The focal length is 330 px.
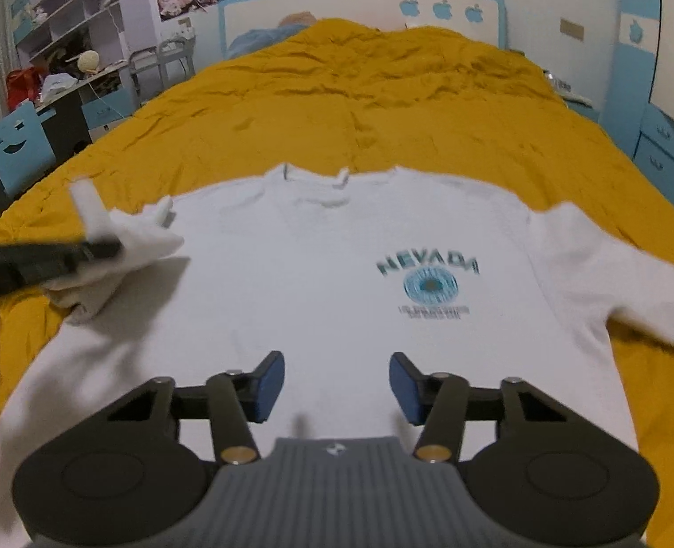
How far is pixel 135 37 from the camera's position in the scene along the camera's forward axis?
4.525ft

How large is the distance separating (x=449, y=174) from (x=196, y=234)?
1.150 feet

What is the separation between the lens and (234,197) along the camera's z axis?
430 mm

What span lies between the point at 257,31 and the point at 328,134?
3.718ft

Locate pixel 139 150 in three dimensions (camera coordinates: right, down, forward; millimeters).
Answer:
(-473, -298, 651)

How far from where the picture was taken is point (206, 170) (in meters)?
0.51

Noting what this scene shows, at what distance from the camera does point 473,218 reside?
0.36 m

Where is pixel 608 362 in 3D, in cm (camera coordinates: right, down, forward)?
(21.7, 7.0, 19.1)

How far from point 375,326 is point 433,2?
187.2 cm

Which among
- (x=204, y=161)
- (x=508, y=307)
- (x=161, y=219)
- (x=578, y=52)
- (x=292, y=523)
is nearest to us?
(x=292, y=523)

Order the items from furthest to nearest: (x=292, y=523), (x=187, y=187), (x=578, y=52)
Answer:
(x=578, y=52) → (x=187, y=187) → (x=292, y=523)

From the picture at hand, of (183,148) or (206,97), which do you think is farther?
(206,97)

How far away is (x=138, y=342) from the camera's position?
0.834ft

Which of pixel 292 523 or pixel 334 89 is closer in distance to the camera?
pixel 292 523

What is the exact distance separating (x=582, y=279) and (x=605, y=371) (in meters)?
0.11

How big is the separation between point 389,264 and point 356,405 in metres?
0.15

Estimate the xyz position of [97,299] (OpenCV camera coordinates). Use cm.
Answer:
(-25.1, 2.6, 28.0)

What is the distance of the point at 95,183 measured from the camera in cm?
53.8

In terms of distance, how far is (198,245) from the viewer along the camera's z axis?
1.171ft

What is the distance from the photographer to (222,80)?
0.98 meters

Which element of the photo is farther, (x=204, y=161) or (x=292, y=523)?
(x=204, y=161)

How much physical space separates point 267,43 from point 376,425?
153.0 cm

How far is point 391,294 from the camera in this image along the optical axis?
0.28 metres
